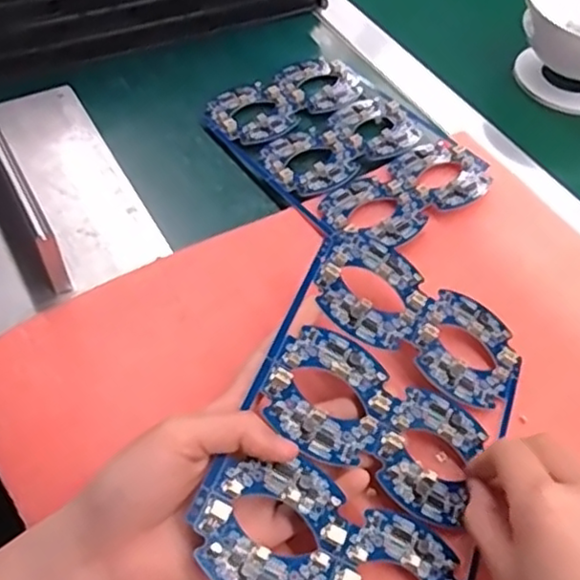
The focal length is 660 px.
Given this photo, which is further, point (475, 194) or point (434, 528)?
point (475, 194)

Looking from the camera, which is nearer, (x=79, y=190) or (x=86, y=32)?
(x=79, y=190)

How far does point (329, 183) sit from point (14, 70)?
270 millimetres

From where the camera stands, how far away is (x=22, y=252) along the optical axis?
16.11 inches

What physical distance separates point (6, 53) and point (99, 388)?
0.986 ft

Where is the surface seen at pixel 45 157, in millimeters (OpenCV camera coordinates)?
(-173, -94, 471)

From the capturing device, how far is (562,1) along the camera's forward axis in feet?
1.735

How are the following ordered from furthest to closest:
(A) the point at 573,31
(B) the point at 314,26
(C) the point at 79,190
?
(B) the point at 314,26 → (A) the point at 573,31 → (C) the point at 79,190

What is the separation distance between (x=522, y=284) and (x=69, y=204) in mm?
304

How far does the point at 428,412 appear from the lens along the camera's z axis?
1.136 ft

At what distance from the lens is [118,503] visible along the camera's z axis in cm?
27.6

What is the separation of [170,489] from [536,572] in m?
0.152

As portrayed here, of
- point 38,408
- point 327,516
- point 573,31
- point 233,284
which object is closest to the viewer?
point 327,516

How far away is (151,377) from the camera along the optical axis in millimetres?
366

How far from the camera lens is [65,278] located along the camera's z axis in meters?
0.393

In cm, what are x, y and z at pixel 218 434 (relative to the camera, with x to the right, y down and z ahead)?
(-3.1, 6.3, 28.5)

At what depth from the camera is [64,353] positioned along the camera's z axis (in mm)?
363

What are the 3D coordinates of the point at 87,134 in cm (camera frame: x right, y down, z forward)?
(-14.9, -11.5, 48.9)

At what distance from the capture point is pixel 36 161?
466 mm

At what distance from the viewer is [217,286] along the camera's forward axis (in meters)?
0.403

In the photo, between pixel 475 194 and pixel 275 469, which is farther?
pixel 475 194

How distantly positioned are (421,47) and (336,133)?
1.743 ft

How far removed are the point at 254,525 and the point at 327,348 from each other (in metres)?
0.094
